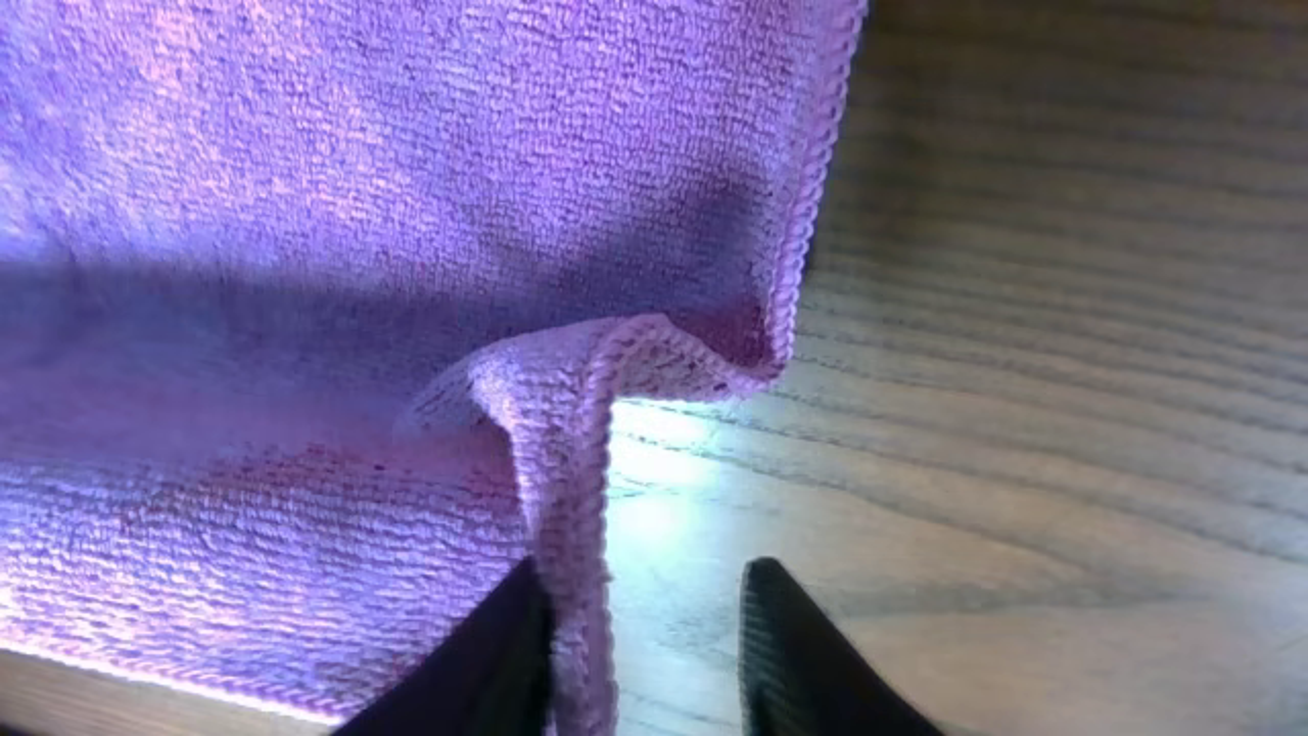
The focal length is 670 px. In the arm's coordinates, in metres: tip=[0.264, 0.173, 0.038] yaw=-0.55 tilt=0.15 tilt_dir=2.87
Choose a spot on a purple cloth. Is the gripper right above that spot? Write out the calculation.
Purple cloth: pixel (401, 223)
Going straight down, the gripper lands at: (684, 424)
Error right in the image ≈ -0.053 m
Error up in the image ≈ 0.042 m
Image right, in the arm's axes = (cos(yaw), sin(yaw)) = (cos(-0.55), sin(-0.55)) = (0.853, -0.523)
Image up, in the arm's axes = (-sin(yaw), cos(yaw)) = (0.523, 0.853)
Move = error right × image right + error up × image up = -0.053 × (0.853, -0.523) + 0.042 × (0.523, 0.853) = (-0.023, 0.064) m
Target = tip + move = (0.264, 0.173) + (-0.023, 0.064) = (0.241, 0.237) m
Length of the move = √((-0.023)² + 0.064²) = 0.068 m
Lined up (within 0.02 m)? 0.068 ≥ 0.02, so no
